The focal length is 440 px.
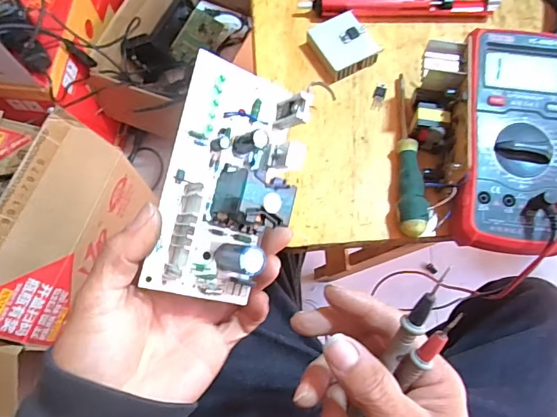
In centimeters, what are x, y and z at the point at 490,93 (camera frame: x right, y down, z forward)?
(16.8, -9.0, 34.6)

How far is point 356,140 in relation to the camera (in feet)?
1.29

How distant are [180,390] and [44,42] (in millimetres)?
734

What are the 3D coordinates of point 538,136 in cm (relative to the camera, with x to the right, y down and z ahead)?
(20.2, -5.5, 33.5)

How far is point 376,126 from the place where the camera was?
397mm

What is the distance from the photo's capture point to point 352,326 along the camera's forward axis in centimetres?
26.9

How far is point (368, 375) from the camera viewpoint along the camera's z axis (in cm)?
22.9

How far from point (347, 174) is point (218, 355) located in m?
0.19

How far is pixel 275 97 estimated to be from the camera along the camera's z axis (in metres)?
0.30

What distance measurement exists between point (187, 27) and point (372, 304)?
3.114 feet

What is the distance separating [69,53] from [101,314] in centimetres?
72.0

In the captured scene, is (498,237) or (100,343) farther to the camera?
(498,237)

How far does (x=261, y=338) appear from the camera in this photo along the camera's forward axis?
1.311 feet

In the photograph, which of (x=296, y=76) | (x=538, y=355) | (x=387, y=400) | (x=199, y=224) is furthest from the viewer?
(x=538, y=355)

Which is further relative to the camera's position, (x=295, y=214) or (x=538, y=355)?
(x=538, y=355)

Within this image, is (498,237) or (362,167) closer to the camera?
(498,237)

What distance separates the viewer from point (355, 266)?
2.558ft

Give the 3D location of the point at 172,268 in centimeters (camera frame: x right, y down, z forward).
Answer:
(-6.3, 3.7, 26.7)

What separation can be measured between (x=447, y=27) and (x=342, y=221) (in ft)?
0.75

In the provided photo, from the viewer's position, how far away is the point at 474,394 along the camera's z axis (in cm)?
44.4

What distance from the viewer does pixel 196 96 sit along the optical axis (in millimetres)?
275

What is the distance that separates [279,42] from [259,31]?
0.079 ft

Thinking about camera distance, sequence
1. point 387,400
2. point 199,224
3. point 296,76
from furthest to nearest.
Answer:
point 296,76 → point 199,224 → point 387,400
